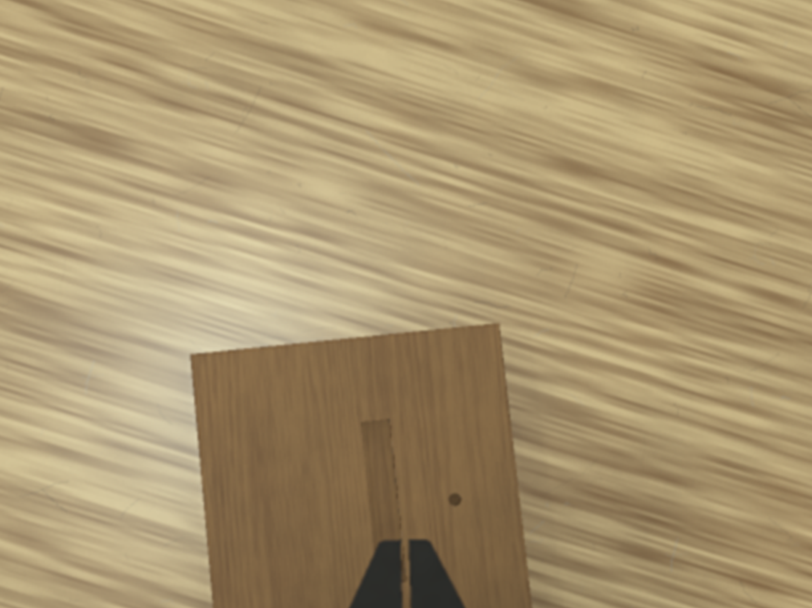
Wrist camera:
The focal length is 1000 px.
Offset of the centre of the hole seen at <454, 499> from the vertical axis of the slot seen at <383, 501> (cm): 2 cm
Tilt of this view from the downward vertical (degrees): 9°
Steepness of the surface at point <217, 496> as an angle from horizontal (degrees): 0°
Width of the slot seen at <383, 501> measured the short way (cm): 1 cm
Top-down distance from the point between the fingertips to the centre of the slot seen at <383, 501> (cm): 1 cm
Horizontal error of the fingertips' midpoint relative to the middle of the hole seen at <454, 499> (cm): 3 cm
